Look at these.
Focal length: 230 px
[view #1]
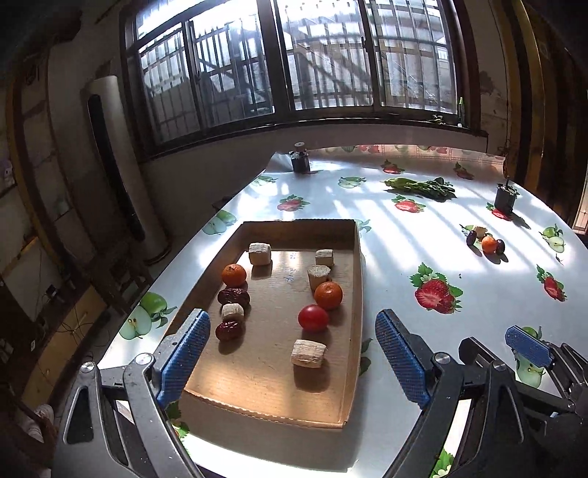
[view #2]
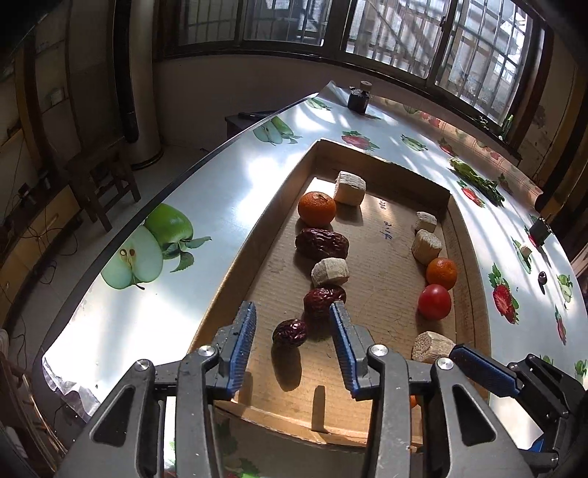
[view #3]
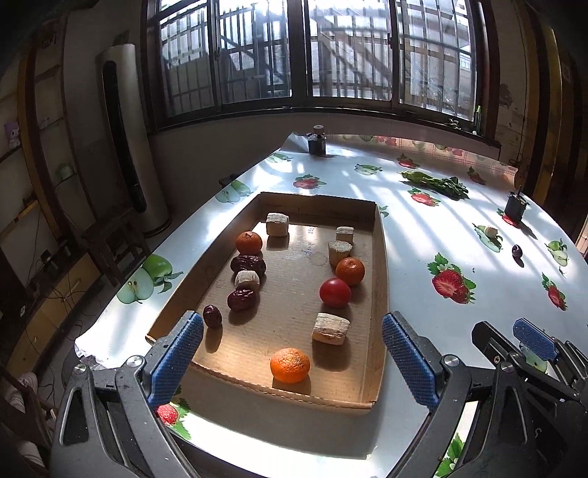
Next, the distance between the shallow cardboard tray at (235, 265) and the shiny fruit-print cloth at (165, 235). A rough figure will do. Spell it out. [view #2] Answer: eighty-two millimetres
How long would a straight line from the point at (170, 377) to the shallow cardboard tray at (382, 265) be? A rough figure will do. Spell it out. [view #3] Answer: two hundred thirty-one millimetres
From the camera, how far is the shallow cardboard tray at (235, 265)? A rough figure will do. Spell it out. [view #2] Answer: one hundred thirty-nine millimetres
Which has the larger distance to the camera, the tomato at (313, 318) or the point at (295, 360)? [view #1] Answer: the tomato at (313, 318)
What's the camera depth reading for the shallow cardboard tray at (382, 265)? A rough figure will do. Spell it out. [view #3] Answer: two hundred forty-one millimetres
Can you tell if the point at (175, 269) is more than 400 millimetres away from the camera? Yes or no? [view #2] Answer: no
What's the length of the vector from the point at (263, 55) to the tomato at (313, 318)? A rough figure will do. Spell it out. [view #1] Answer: one thousand six hundred thirty-nine millimetres
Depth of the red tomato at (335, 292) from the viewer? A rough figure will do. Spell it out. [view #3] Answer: two hundred twenty millimetres
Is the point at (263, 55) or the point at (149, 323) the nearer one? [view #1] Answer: the point at (149, 323)
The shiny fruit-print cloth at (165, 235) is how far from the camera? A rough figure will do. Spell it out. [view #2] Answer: one hundred seventy-one millimetres
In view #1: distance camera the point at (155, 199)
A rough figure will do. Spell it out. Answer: one thousand seven hundred eighty-six millimetres
